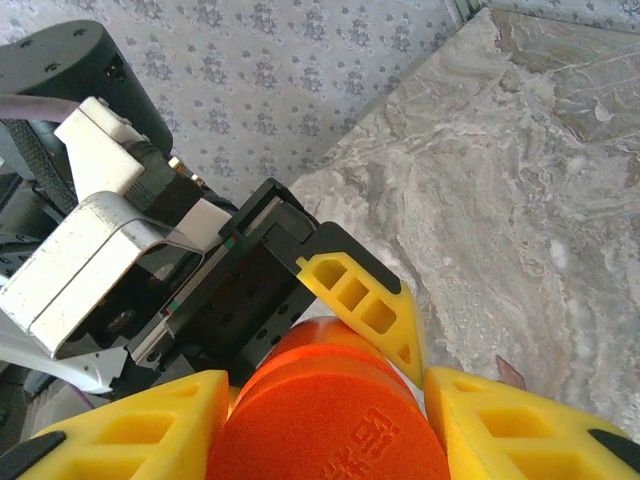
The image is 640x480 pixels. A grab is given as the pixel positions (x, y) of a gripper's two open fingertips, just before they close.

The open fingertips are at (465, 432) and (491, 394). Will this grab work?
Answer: No

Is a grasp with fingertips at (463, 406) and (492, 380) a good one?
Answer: No

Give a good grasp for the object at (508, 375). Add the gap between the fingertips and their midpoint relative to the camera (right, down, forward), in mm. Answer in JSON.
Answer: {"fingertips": [[500, 394], [529, 366]], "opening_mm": 34, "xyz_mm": [162, 118, 325]}

